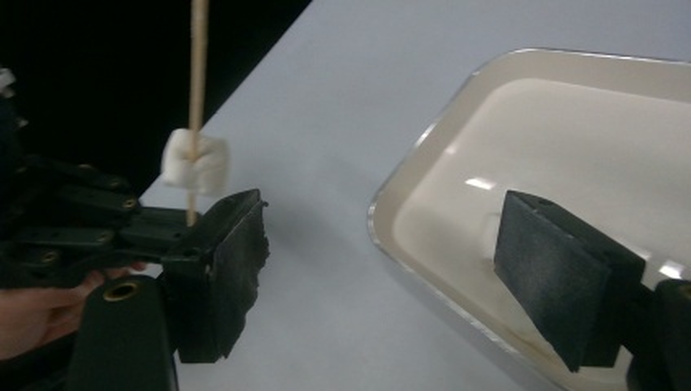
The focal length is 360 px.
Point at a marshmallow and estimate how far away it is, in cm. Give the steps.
Pixel: (199, 175)
Endpoints: (188, 190), (204, 135)
Size in the image = sqrt((204 - 188)^2 + (190 - 135)^2) = 57 px
Physical size: about 2.1 cm
Distance = focal length * physical size / size in the image = 360 * 2.1 / 57 = 13.3 cm
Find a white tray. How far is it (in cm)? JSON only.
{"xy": [563, 126], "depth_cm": 19.2}
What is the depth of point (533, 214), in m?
0.09
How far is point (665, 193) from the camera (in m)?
0.15
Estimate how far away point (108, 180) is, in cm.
19.6
